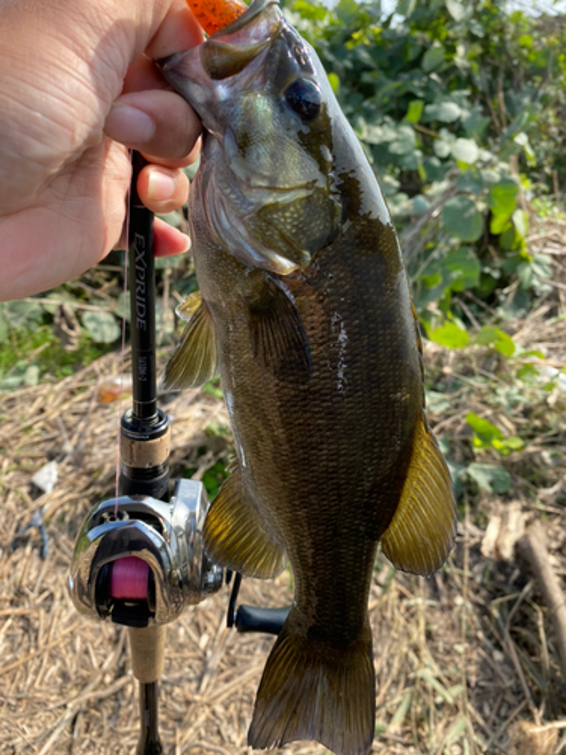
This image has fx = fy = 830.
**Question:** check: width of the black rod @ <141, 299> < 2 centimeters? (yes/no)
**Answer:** yes

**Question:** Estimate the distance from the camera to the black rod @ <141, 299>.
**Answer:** approximately 35.4 centimeters

